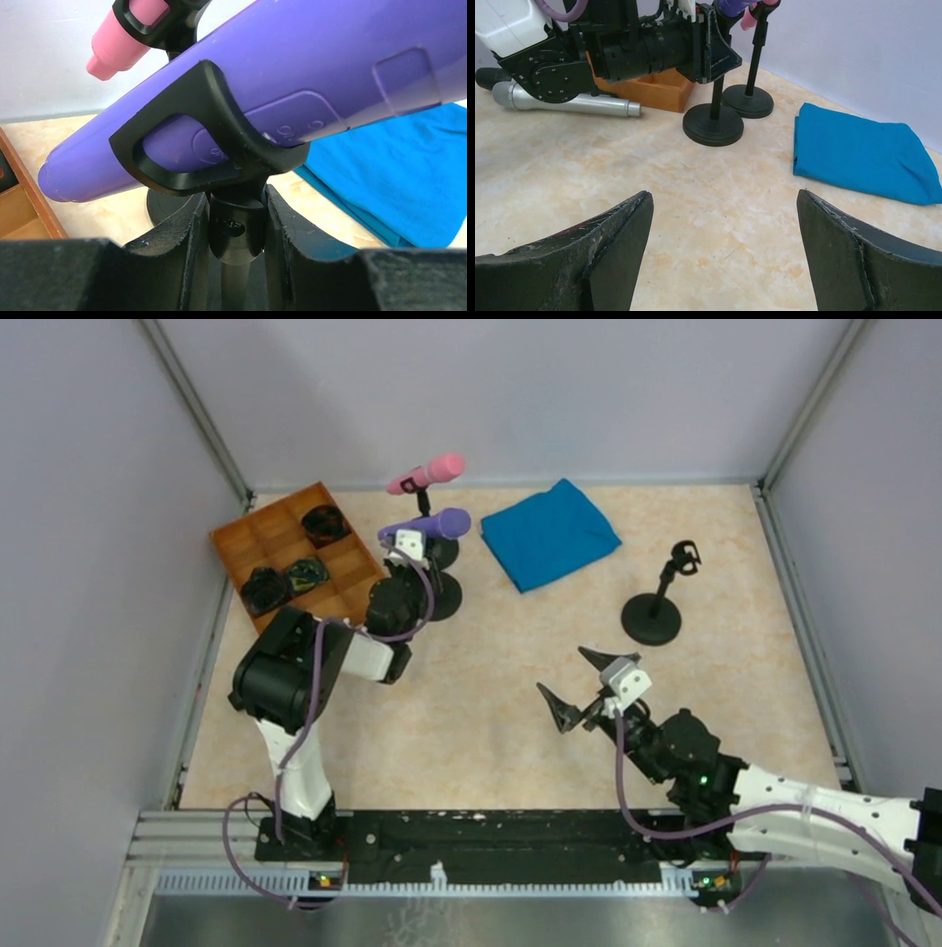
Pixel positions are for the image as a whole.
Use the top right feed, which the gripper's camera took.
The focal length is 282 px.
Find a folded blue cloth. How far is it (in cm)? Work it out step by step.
Location: (866, 155)
Edge pixels: (794, 139), (936, 169)
Size in the image = √((936 − 794)² + (169 − 139)²) = 145 px
True size ≈ 24.0 cm
Distance = focal length × true size / size in the image = 282 × 24.0 / 145 = 46.7 cm
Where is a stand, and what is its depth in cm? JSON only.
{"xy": [713, 124], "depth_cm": 50.2}
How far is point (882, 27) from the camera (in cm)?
56.3
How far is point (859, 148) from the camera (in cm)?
50.6
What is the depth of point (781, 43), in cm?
71.5
